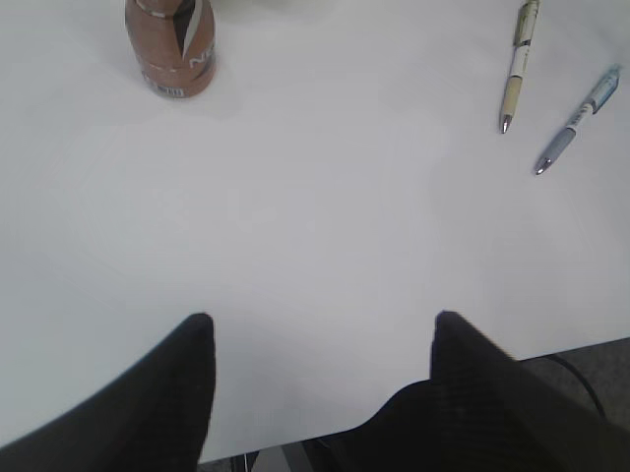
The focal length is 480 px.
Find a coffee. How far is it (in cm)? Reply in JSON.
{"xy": [172, 48], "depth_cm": 30.9}
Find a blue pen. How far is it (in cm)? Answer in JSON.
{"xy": [579, 121], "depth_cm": 45.9}
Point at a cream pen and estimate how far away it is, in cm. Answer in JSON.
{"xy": [519, 61], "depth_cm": 45.3}
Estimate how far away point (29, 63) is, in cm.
36.6
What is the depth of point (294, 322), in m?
0.37
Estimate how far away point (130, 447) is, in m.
0.07
